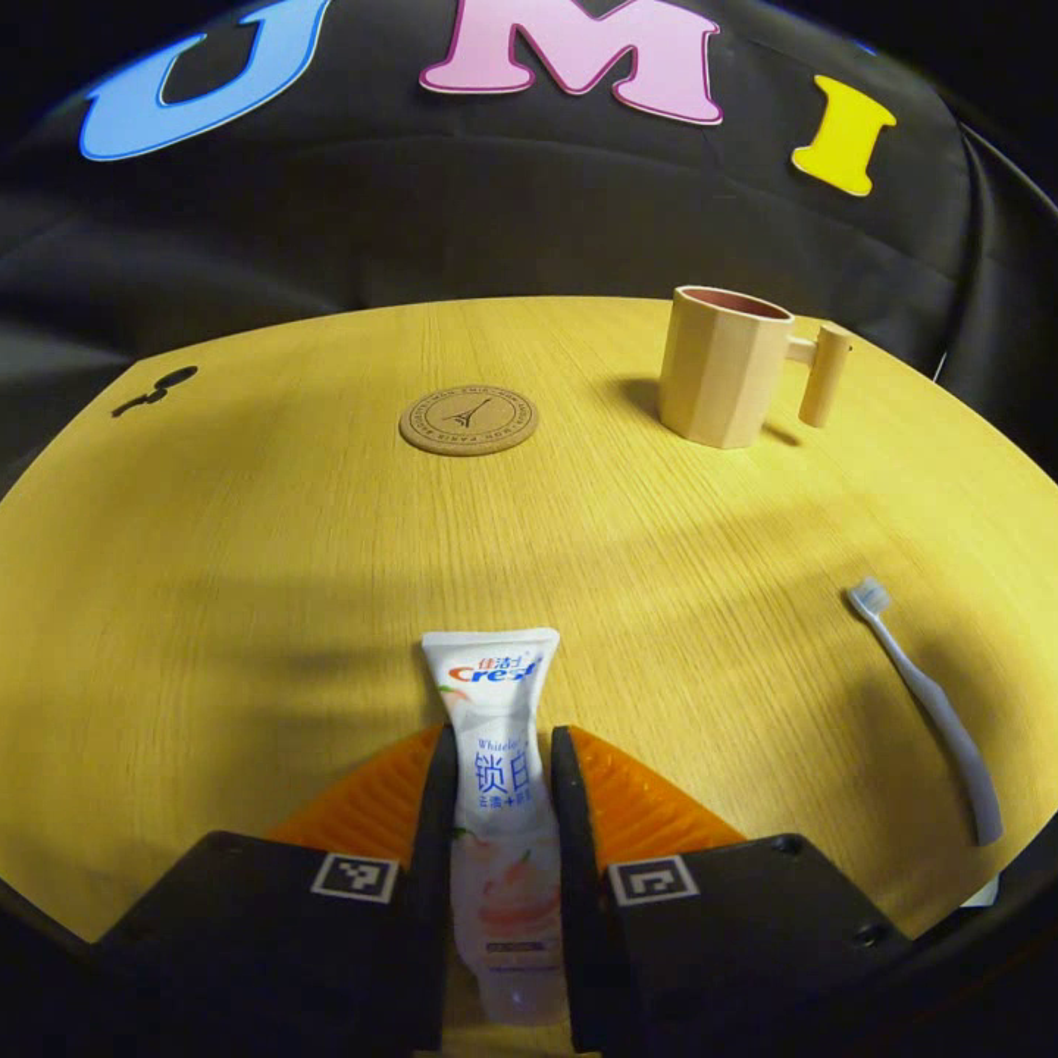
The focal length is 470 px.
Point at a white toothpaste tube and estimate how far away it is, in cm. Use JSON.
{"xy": [490, 663], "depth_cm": 16.0}
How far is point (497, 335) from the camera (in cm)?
45.0
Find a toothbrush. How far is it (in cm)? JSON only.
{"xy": [869, 597], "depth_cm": 18.1}
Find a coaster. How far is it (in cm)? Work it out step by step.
Pixel: (470, 420)
Edge pixels: (400, 420), (535, 420)
Size in the image = 535 - 400 = 135 px
Real size ≈ 9.2 cm
Depth = focal length · real size / size in the image = 470 · 9.2 / 135 = 32.0 cm
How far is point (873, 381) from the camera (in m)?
0.423
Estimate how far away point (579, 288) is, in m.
0.539
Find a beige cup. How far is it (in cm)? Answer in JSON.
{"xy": [731, 340], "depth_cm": 22.6}
